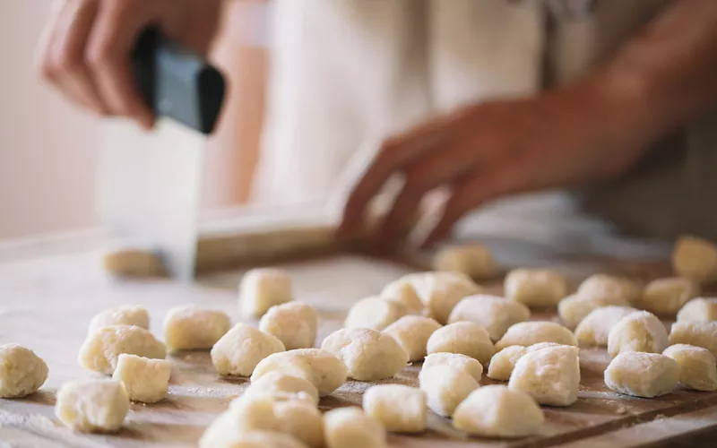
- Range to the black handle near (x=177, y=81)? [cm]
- 66.6 cm.
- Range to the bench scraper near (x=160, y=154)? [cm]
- 71.7 cm.
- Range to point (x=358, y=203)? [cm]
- 74.1 cm.
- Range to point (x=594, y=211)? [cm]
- 81.7 cm.
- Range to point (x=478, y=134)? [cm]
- 74.6 cm.
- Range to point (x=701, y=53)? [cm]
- 74.3 cm.
